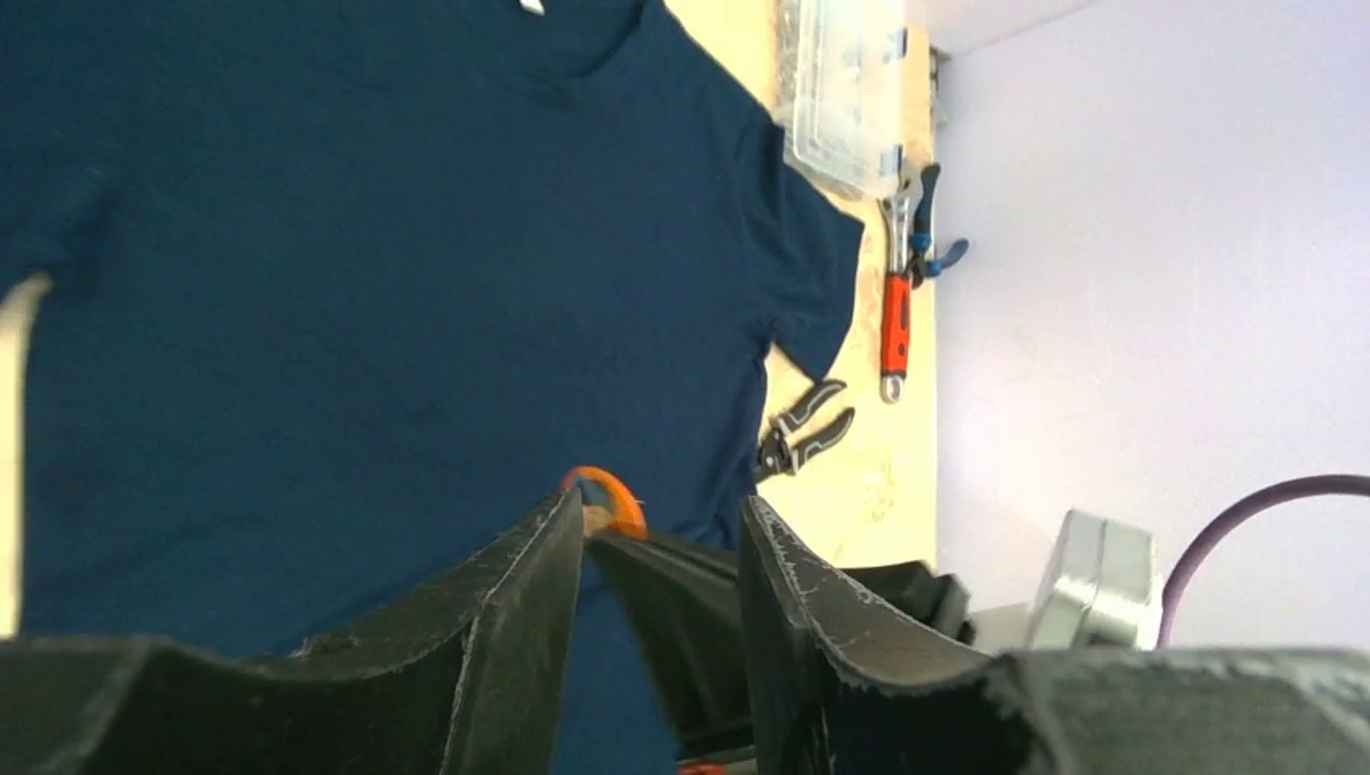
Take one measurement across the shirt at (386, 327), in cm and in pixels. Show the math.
Actual size ≈ 55.4 cm
Opposite edges: (34, 327), (847, 327)
Size in pixels = 847 - 34 = 813 px
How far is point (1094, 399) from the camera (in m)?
0.707
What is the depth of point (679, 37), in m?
0.536
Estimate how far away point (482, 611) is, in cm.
8.3
